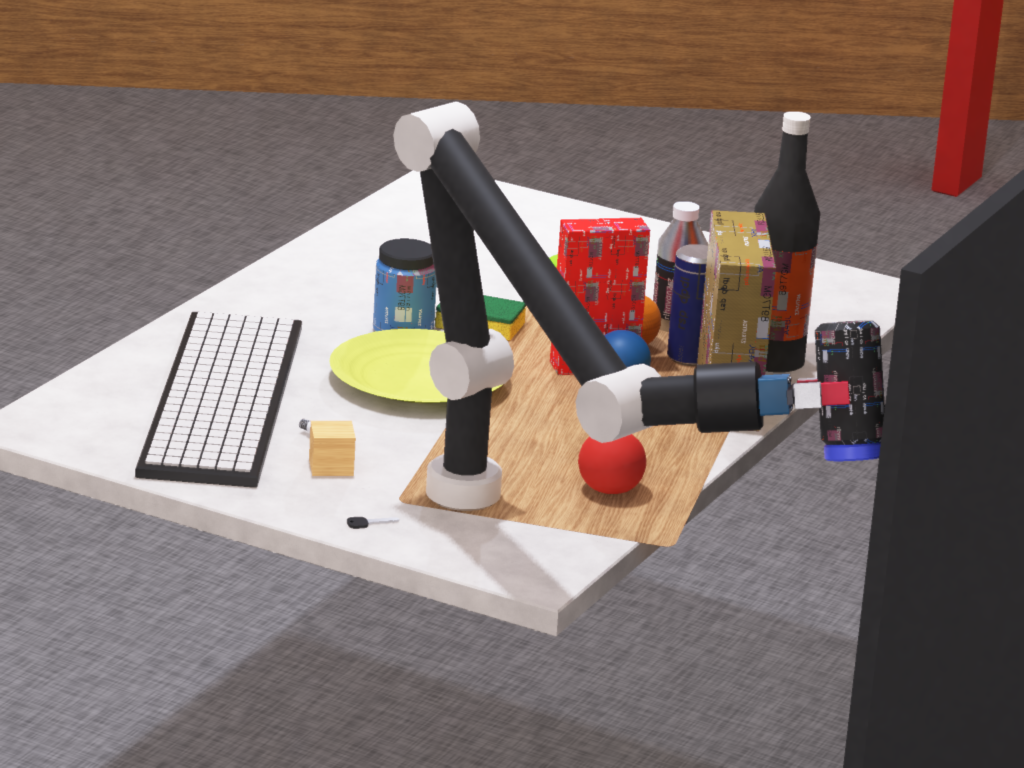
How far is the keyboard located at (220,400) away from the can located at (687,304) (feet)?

About 1.8 ft.

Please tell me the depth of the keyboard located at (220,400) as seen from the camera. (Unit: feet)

About 12.8 ft.

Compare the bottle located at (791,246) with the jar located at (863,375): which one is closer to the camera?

The jar.

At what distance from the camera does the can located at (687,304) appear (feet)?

About 13.4 ft.

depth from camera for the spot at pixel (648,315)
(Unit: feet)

About 13.6 ft.

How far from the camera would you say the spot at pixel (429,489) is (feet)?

About 12.3 ft.

